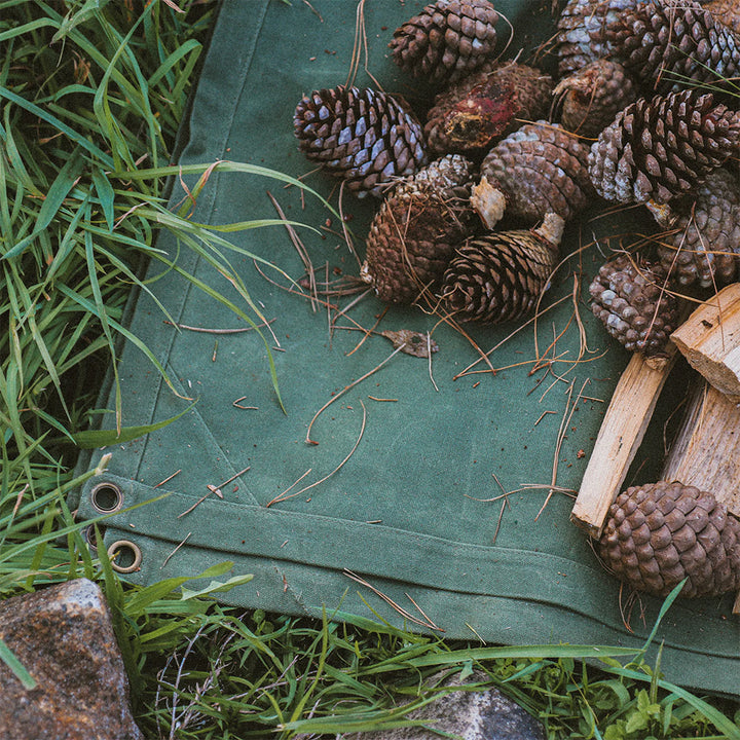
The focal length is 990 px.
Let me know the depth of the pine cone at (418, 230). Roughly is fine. 644 mm
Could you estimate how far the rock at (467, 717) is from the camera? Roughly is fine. 601 mm
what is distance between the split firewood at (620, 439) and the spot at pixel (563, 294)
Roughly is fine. 102 mm
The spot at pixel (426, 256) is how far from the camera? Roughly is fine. 647 mm
